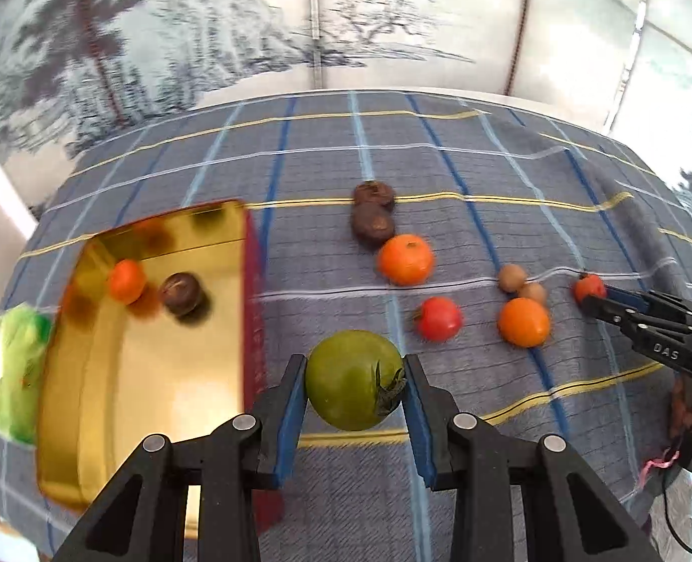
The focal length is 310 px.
How much more remote from the camera is the spot at column 494, row 37 than the spot at column 383, row 496? Reply in plain English. 357 mm more distance.
How much more remote from the camera is the spot at column 546, row 330 than the spot at column 250, row 414? Reply in plain English. 100 mm more distance.
How much more remote from the camera is the spot at column 241, row 30 than the spot at column 288, row 513? Reply in plain English. 320 mm more distance.
I want to know how far the spot at column 130, row 442 is from the camera. Reply in plain English. Approximately 162 mm.
